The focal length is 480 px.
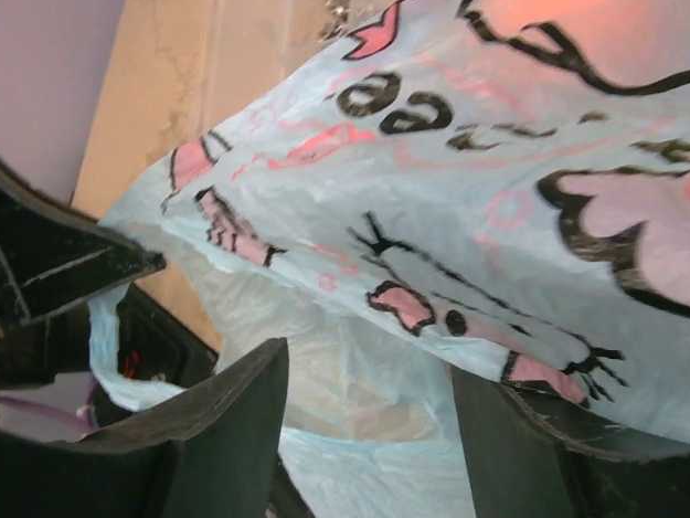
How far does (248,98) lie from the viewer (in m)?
0.402

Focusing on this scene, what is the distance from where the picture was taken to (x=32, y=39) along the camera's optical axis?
59.1 cm

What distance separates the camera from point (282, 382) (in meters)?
0.135

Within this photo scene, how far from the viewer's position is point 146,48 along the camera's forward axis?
20.98 inches

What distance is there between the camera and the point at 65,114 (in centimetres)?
64.0

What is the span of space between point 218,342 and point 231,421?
12.56 inches

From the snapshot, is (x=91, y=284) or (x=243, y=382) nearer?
(x=243, y=382)

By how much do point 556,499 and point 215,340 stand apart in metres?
0.358

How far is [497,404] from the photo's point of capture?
0.096 metres

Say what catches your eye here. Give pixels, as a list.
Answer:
- plastic bag [561,196]

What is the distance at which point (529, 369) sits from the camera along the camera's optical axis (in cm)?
10.4

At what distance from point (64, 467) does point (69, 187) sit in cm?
72.5

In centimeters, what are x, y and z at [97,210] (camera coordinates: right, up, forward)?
(-28.3, 5.5, 56.7)

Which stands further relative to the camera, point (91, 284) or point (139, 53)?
point (139, 53)

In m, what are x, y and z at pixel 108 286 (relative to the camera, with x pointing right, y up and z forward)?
(-0.141, -0.017, 0.294)

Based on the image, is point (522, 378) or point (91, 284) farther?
point (91, 284)

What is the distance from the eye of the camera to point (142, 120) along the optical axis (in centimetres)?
52.0

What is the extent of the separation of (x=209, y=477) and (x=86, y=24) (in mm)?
704
